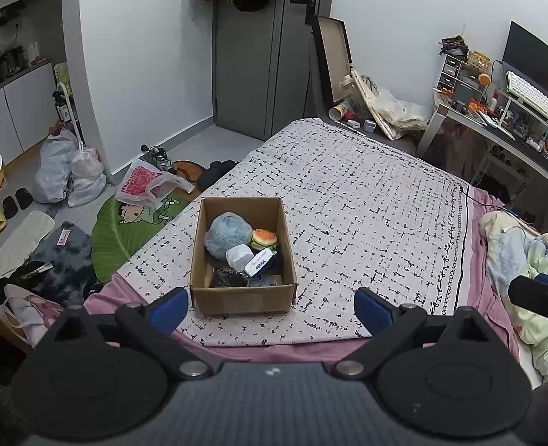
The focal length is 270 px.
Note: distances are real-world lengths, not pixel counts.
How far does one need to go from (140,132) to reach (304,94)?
0.989 metres

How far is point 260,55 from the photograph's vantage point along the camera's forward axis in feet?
4.592

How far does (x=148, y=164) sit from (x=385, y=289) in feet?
4.178

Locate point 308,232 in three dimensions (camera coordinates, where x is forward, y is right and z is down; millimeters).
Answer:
(582, 76, 20)

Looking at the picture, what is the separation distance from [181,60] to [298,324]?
5.264 ft

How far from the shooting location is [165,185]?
126.3cm

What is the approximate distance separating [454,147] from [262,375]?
1329 mm

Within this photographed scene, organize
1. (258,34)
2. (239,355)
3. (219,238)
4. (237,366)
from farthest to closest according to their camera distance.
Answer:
(258,34)
(219,238)
(239,355)
(237,366)

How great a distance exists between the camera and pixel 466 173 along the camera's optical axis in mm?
1032

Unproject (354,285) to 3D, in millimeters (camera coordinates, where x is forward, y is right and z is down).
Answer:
(477, 151, 118)

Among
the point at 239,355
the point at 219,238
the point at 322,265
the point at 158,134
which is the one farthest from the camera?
the point at 158,134

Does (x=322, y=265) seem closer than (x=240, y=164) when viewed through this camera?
Yes

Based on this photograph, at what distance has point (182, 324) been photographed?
40.9 cm

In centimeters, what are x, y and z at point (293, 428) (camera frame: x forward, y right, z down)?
(4.1, 0.4, 4.0)

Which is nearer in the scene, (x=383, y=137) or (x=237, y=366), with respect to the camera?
(x=237, y=366)

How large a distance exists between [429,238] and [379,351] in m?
0.604

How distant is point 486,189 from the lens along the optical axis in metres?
1.039

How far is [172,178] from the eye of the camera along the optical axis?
1.280m

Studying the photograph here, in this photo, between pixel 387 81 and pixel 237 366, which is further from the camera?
pixel 387 81

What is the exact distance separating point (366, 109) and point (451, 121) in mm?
435

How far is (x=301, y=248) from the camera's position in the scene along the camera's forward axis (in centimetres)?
55.2

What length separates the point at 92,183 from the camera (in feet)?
3.925

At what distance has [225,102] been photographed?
1.759 metres
